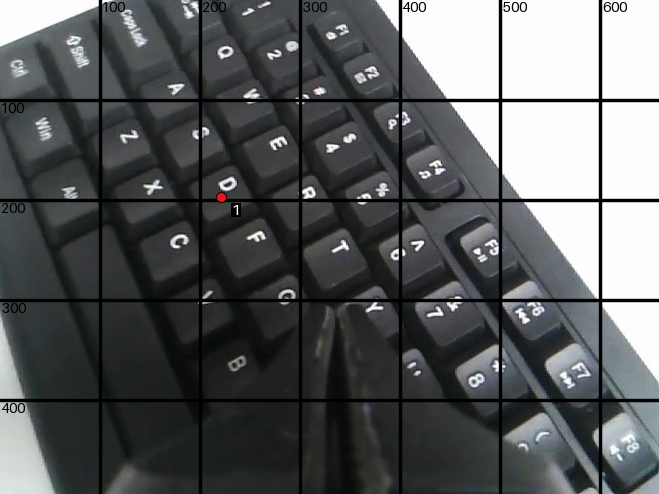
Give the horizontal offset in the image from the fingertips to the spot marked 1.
3.1cm to the left.

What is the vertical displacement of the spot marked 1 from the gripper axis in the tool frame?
3.1cm up.

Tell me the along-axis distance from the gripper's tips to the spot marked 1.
3.7cm.

